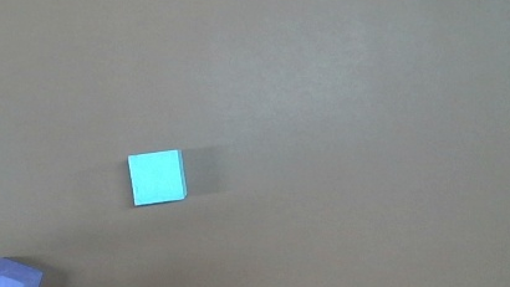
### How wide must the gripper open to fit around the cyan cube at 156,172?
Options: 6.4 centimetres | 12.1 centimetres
6.4 centimetres

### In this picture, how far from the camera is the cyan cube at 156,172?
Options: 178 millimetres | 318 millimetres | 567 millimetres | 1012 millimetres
567 millimetres

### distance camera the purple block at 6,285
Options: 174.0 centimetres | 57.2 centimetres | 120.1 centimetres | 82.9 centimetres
57.2 centimetres

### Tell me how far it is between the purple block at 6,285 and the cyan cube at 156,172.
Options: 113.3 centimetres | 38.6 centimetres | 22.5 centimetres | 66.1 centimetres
22.5 centimetres

